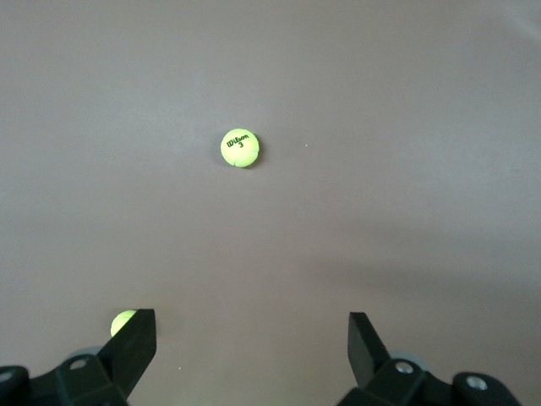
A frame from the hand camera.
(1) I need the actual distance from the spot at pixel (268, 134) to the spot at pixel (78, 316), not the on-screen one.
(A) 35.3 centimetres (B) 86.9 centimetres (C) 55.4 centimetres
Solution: C
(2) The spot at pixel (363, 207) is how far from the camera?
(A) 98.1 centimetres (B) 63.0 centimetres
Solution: B
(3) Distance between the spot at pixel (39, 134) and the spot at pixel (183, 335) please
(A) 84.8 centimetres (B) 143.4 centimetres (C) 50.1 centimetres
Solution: C
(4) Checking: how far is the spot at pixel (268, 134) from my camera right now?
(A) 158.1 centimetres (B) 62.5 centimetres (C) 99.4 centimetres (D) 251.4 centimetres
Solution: B
